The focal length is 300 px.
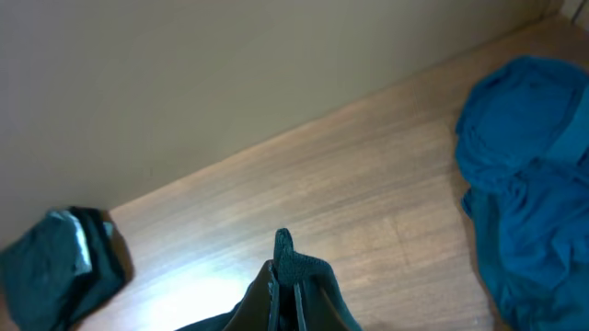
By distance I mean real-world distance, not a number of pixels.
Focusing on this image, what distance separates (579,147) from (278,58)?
1.620 ft

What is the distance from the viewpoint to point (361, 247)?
1.779ft

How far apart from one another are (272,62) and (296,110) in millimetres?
154

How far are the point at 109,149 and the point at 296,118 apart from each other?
1.356ft

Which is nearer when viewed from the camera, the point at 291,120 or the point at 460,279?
the point at 460,279

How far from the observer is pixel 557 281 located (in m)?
0.364

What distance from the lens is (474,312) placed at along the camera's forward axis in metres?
0.439

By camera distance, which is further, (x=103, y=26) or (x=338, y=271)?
(x=338, y=271)

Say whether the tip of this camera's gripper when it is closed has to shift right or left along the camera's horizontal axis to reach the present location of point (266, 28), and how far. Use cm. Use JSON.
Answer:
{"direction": "left", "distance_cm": 4.1}

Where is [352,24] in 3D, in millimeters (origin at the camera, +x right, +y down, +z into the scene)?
(109, -249, 527)

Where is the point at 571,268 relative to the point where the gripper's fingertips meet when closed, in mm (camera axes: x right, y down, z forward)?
(345, 94, 271)

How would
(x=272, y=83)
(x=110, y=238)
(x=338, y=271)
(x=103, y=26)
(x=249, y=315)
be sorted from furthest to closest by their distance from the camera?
(x=110, y=238) > (x=272, y=83) > (x=338, y=271) > (x=103, y=26) > (x=249, y=315)

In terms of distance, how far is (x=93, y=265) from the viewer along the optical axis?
0.681 metres

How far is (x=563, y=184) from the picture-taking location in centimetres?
41.0

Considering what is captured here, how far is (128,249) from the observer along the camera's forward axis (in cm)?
73.9

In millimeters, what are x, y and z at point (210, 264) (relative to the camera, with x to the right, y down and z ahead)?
(-174, 214, 638)

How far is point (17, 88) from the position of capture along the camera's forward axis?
471mm

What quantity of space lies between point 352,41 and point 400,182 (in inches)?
11.11

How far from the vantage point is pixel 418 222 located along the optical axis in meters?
0.528

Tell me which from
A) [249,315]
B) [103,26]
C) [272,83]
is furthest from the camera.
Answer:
[272,83]

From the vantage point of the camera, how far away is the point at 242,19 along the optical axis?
0.469 m

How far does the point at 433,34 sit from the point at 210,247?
25.43 inches

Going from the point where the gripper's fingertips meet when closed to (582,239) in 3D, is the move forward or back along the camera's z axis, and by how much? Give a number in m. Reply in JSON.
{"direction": "forward", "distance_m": 0.275}

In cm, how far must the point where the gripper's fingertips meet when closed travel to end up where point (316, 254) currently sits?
49.4

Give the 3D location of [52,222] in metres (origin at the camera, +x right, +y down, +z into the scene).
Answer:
(-0.604, 0.148, 0.748)

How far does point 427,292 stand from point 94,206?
0.818 m
